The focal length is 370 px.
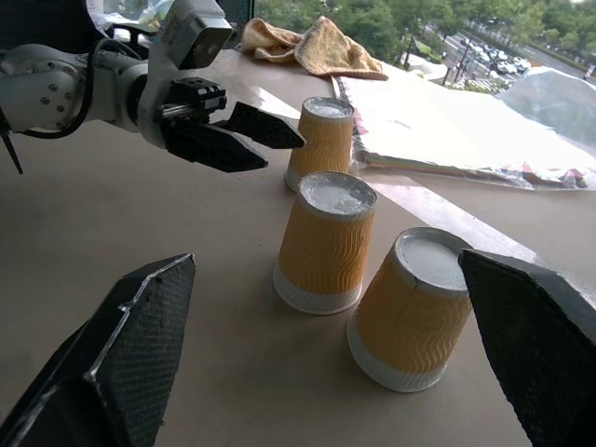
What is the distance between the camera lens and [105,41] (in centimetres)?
29.5

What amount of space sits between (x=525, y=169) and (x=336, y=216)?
1.197ft

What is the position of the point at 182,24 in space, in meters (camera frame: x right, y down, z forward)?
(-0.079, -0.141, 0.250)

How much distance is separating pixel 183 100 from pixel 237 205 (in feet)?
0.370

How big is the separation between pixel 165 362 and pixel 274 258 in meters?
0.226

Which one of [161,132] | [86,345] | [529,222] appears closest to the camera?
[86,345]

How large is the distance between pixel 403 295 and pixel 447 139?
0.362m

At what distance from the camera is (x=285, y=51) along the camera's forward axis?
28.63 inches

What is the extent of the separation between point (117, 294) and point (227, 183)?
31.7 cm

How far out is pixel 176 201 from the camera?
349 mm

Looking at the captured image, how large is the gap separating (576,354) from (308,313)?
0.212m

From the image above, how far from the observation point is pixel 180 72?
0.917 feet

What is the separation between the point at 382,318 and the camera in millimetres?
230

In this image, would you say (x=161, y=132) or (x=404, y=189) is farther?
(x=404, y=189)

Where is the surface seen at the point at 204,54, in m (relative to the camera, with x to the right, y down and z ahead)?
(-0.069, -0.130, 0.273)

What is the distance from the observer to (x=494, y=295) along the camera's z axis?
0.275ft

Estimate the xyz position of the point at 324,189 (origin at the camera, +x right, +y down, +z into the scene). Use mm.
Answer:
(20, -26, 257)

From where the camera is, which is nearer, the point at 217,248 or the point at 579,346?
the point at 579,346

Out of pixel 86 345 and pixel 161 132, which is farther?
pixel 161 132

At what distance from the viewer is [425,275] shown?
21.1 cm

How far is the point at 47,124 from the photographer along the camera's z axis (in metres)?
0.286

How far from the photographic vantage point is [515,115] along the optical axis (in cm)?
61.6

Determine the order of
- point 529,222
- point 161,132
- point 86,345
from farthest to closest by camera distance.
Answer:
point 529,222
point 161,132
point 86,345
